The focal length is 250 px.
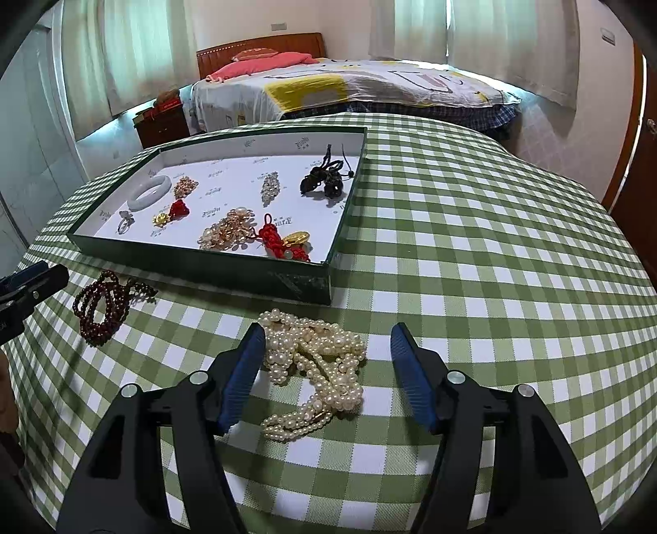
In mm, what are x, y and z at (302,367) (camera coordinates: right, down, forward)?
(-12, 48, 111)

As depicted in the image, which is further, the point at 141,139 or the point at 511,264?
the point at 141,139

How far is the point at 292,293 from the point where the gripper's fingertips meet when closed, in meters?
0.031

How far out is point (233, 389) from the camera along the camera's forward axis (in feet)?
0.235

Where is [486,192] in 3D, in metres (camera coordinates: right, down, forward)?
(0.165, -0.075, 0.220)

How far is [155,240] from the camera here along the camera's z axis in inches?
7.72

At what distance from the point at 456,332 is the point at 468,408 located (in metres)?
0.072

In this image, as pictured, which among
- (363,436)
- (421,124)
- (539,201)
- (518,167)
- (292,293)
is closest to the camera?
(363,436)

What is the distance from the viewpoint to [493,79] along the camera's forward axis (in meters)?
0.931

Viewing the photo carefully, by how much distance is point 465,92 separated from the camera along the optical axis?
0.793m

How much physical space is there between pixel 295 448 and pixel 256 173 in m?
0.258

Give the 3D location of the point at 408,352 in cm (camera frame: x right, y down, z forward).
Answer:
(3.1, 3.4, 9.2)

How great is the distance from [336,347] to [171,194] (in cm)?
26.9

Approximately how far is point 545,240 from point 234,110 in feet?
2.908

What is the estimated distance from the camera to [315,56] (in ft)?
6.684

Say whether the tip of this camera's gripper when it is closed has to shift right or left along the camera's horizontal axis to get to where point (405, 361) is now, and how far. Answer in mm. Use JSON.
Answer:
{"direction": "right", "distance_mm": 30}

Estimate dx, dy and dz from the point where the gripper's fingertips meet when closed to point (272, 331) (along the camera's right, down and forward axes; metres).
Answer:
(-0.031, -0.002, -0.002)

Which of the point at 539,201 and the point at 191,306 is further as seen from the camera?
the point at 539,201

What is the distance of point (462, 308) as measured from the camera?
0.133m

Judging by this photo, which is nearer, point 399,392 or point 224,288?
point 399,392

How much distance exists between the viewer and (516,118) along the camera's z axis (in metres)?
1.007

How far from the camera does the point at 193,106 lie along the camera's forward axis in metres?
1.677

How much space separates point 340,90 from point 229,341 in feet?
2.133

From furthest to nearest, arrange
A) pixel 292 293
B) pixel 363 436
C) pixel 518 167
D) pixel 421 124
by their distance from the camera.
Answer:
pixel 421 124 > pixel 518 167 > pixel 292 293 > pixel 363 436

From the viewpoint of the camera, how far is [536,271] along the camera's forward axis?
146mm

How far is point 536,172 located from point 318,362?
401 mm

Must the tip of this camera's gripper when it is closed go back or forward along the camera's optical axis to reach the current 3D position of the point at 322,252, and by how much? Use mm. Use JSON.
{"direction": "forward", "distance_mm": 40}
